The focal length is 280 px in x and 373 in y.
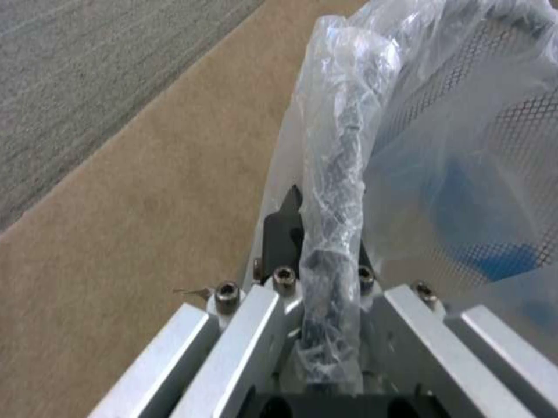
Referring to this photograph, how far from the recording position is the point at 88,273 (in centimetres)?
38.5

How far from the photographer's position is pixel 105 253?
402 millimetres

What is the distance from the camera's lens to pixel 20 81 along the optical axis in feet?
1.538

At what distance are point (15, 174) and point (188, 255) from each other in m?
0.271

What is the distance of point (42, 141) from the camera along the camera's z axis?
44.2 cm

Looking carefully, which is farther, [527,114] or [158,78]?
[158,78]

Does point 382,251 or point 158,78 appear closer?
point 382,251

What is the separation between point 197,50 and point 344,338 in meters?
0.656

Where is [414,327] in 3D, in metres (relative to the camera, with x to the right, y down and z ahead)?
(0.036, 0.024, 0.076)

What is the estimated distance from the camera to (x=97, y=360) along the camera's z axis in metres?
0.350

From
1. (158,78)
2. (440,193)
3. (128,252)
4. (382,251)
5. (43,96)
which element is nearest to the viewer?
(440,193)

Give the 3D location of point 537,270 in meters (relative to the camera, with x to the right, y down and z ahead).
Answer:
(0.163, 0.028, 0.178)

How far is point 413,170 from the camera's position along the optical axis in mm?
190

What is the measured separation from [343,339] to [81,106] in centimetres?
57.0

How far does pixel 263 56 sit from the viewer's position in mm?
691

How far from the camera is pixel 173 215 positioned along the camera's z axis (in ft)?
1.500

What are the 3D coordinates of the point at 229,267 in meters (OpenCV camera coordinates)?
(-0.084, 0.068, 0.451)

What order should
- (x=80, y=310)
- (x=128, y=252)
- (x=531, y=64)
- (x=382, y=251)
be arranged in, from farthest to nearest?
(x=128, y=252)
(x=80, y=310)
(x=382, y=251)
(x=531, y=64)

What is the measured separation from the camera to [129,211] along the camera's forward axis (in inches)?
17.19

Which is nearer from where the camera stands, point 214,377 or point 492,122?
point 214,377

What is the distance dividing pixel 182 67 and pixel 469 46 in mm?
581

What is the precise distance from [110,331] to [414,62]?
1.348ft

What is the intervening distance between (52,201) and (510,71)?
0.528 m
